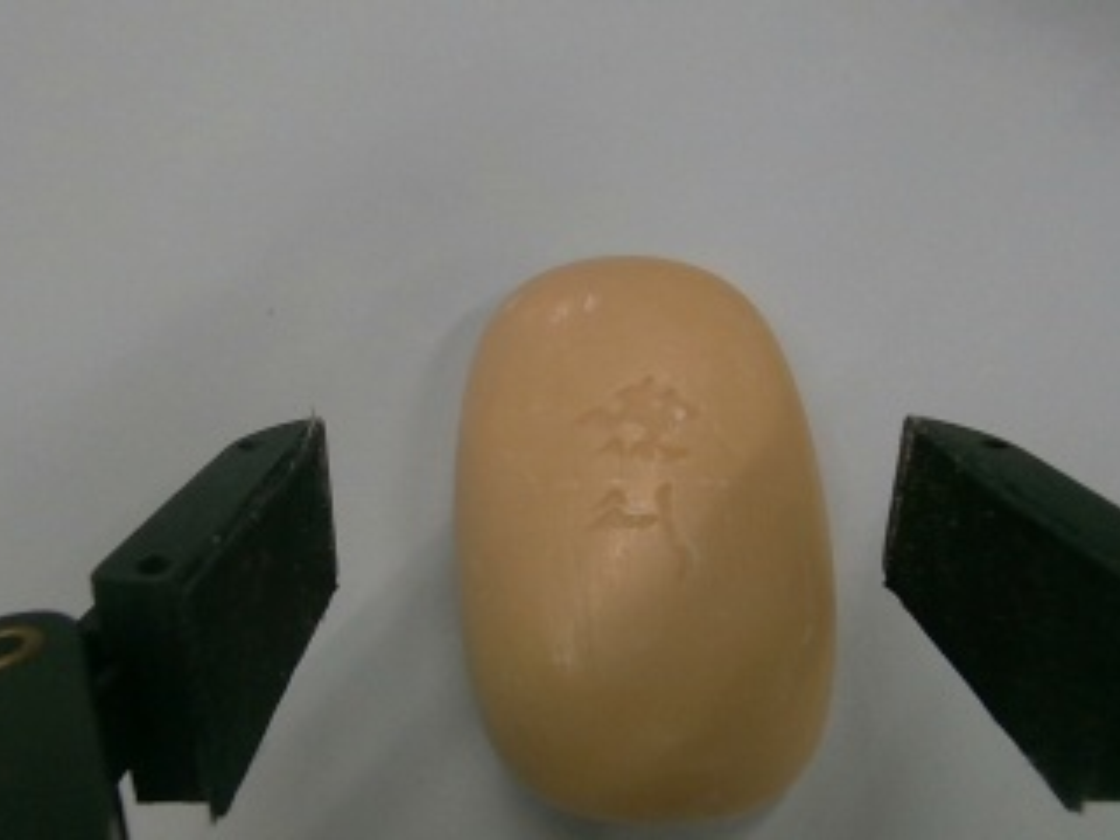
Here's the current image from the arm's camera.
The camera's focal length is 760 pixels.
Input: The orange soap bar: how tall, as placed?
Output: Approx. 0.025 m
